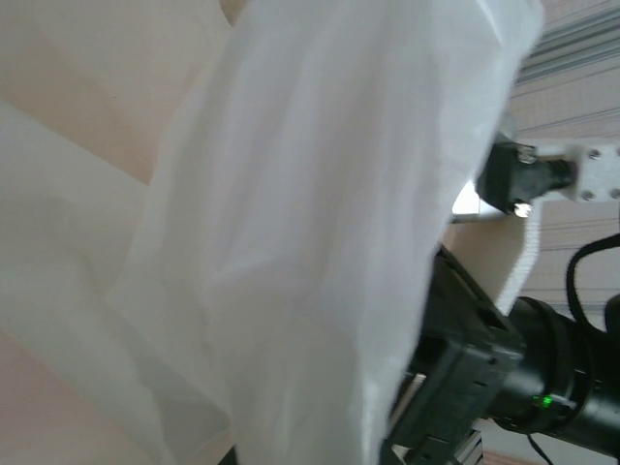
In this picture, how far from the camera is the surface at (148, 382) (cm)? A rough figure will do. 23 cm, roughly.
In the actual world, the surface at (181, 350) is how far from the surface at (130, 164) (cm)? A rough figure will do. It comes to 13 cm.
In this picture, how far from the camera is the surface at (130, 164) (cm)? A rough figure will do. Maybe 25 cm.
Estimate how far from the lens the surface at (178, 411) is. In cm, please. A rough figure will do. It's about 24 cm away.
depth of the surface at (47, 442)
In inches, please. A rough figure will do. That's 8 in.
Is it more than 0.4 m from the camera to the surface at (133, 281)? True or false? false
